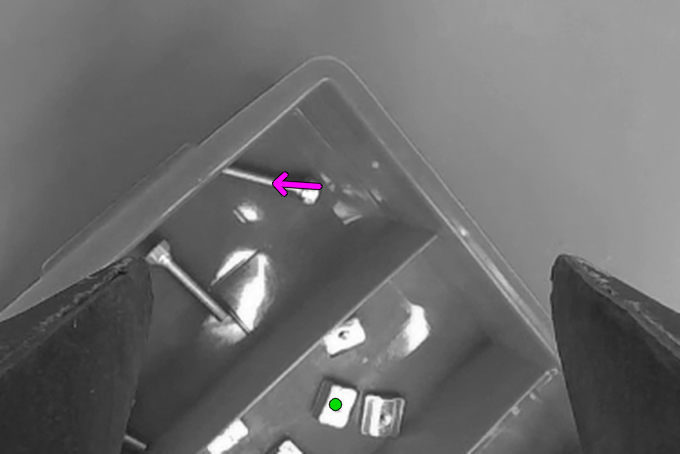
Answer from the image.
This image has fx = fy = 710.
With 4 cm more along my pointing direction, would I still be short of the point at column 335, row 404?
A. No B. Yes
B.
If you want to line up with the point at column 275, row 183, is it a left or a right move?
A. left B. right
A.
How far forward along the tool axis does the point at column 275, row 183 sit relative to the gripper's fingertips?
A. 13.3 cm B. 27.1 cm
A.
